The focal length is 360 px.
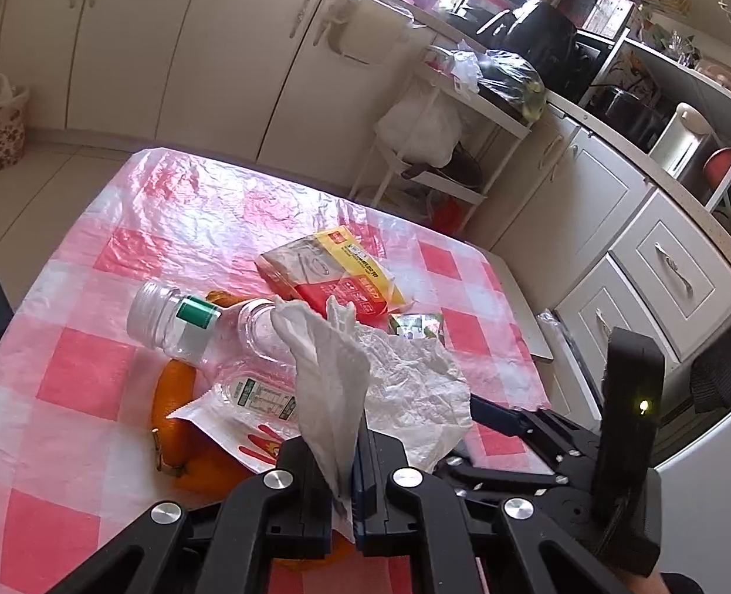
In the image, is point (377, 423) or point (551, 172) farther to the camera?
point (551, 172)

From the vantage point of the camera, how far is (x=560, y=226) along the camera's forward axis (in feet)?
2.903

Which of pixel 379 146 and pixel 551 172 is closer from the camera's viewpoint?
pixel 551 172

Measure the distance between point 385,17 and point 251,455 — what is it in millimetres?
1014

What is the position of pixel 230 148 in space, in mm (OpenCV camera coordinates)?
(-437, -501, 1071)

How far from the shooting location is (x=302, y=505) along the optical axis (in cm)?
7.2

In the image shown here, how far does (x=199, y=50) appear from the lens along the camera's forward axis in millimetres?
806

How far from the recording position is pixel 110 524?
0.119 metres

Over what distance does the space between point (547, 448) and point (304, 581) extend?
0.541 ft

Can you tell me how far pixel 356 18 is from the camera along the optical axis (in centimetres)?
74.2

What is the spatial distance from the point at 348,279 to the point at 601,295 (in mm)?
717

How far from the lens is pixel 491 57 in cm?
85.8

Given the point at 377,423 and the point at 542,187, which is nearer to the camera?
the point at 377,423

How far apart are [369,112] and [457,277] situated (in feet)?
2.731

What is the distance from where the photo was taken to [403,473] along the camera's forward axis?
78 millimetres

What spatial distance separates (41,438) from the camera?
0.408 ft

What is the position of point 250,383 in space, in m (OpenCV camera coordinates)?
(-0.059, 0.045, 0.177)

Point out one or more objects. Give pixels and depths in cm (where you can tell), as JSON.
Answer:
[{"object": "yellow-red packet", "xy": [336, 282], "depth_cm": 31.7}, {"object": "clear bottle", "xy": [219, 334]}, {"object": "white plastic bag", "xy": [336, 399]}]
